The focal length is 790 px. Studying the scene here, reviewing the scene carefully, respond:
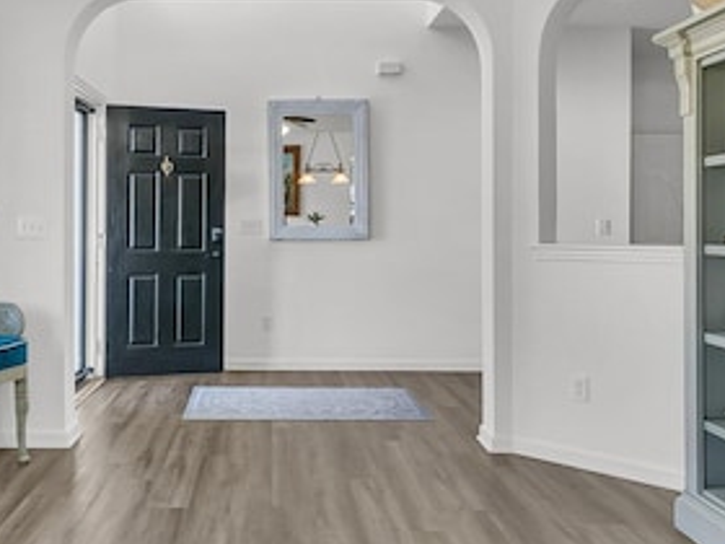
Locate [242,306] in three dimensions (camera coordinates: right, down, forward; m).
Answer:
(-0.99, 0.28, 6.27)

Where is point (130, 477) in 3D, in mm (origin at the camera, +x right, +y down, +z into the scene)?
(-1049, 925, 3456)

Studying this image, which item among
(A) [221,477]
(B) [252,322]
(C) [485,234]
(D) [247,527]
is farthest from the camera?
(B) [252,322]

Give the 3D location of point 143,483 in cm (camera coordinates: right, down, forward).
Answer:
(-97, 93, 339)

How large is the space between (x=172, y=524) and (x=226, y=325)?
3384mm

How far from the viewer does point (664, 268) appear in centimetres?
370

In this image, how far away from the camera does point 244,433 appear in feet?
14.1

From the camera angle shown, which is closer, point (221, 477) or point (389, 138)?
point (221, 477)

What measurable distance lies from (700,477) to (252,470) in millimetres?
1820

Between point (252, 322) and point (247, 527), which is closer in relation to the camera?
point (247, 527)

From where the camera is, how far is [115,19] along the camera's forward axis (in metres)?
5.94

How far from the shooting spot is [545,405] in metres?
4.07

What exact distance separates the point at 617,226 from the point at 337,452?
344cm

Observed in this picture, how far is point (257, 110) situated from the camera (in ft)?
20.4

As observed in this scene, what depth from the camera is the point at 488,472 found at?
12.4 feet

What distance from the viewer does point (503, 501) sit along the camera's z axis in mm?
3385

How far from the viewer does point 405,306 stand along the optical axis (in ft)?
21.0

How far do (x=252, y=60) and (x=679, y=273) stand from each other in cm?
379

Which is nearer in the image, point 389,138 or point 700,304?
point 700,304

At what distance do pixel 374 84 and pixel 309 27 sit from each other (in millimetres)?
686

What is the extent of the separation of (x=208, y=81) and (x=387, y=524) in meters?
4.19

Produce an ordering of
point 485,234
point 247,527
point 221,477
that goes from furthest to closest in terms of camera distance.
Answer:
point 485,234 > point 221,477 > point 247,527

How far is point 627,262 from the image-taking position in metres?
3.80
